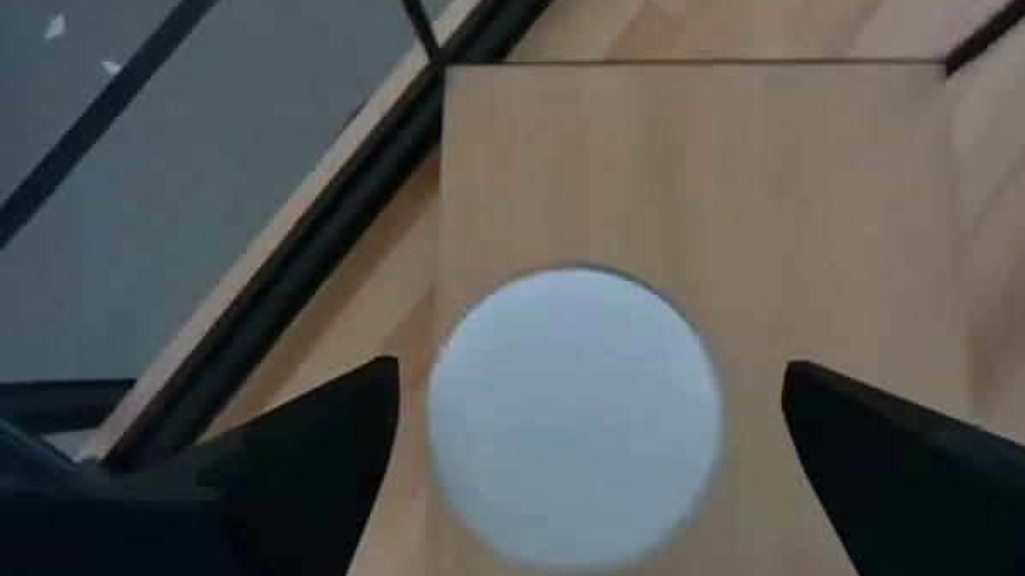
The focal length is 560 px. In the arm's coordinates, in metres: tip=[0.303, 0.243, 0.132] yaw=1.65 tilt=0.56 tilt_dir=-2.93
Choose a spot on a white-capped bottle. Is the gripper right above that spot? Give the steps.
White-capped bottle: at (575, 415)
Spot straight below the gripper: (603, 389)
Gap right in the image ≈ -0.004 m
Gap up in the image ≈ -0.005 m
Image right, in the arm's axes = (cos(yaw), sin(yaw)) = (cos(1.65), sin(1.65)) = (-0.079, 0.997)
Image up, in the arm's axes = (-sin(yaw), cos(yaw)) = (-0.997, -0.079)
Move = gap right × image right + gap up × image up = -0.004 × (-0.079, 0.997) + (-0.005) × (-0.997, -0.079) = (0.005, -0.004) m
New position = tip + move = (0.303, 0.243) + (0.005, -0.004) = (0.308, 0.239) m
Distance to move = √(0.005² + (-0.004)²) = 0.006 m
Lined up (within 0.02 m)? 0.006 < 0.02, so yes
